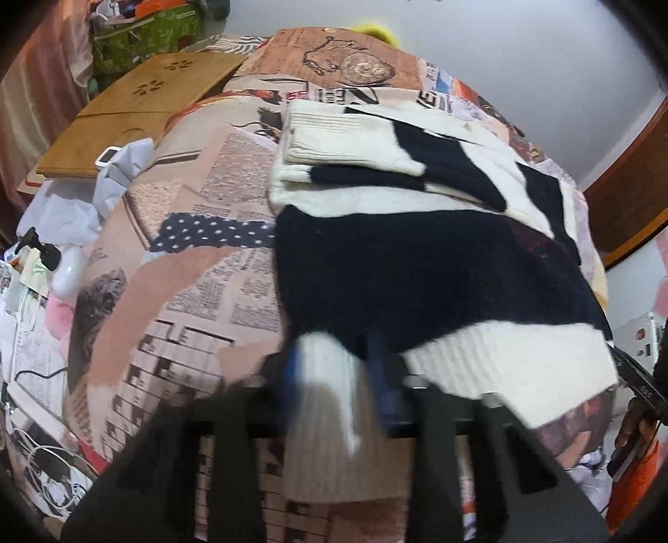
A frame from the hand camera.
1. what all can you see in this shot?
A striped sweater, a newspaper-print cloth, a brown paw-print item, a green bag, a white bottle and some cables.
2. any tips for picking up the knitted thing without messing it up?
grip a thick fold, lift gently
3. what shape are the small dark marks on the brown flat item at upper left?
paw prints
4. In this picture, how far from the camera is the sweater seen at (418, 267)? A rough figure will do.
0.13 meters
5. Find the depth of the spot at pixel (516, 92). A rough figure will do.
1.04 meters
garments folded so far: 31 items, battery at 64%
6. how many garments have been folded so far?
31 items
